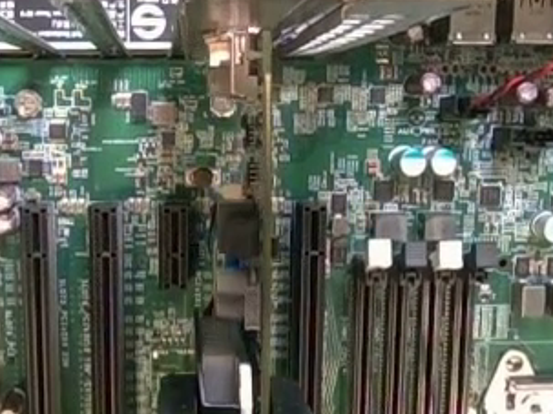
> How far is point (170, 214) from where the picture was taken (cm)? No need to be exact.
21 centimetres
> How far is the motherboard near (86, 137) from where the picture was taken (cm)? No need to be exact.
21 centimetres
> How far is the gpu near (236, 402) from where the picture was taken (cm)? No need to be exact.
14 centimetres
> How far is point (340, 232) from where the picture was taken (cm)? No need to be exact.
23 centimetres
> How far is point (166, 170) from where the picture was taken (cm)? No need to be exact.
22 centimetres
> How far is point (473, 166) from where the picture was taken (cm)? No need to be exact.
23 centimetres
